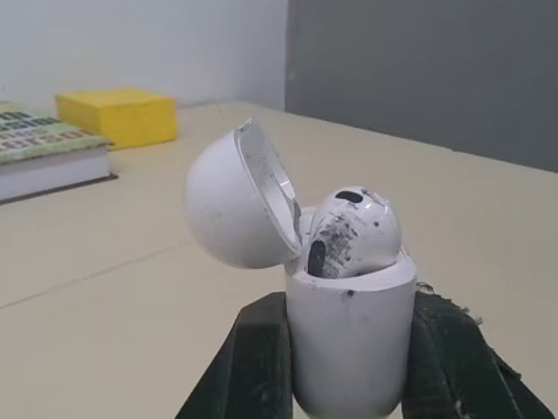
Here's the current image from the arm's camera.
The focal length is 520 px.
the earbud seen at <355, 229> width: 13 mm.
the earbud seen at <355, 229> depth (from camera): 74 mm.
